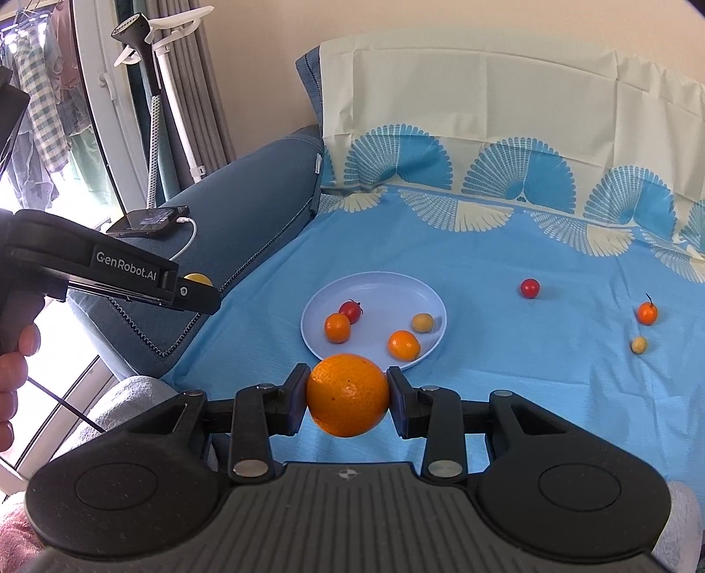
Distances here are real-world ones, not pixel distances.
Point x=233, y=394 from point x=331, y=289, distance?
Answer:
Approximately 21.3 cm.
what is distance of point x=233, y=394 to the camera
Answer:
38.2 cm, roughly.
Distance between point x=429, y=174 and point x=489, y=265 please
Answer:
Roughly 28.8 cm in a straight line.
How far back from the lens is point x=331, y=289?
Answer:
It's roughly 50.0 cm from the lens.
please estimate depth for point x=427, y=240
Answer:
I'd say 60.4 cm.
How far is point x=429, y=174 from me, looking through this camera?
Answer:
Its depth is about 70.3 cm.
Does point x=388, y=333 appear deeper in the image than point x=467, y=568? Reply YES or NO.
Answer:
YES.
